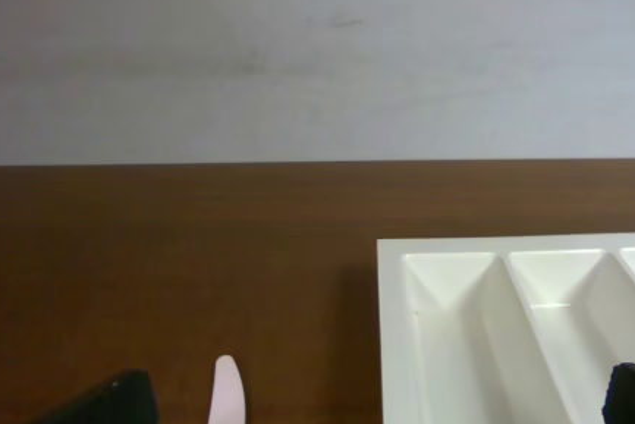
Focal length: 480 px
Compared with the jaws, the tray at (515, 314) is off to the right.
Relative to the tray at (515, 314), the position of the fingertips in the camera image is lower.
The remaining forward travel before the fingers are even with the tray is 18.5 cm.
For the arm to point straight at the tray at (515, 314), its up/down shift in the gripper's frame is 12.1 cm down.
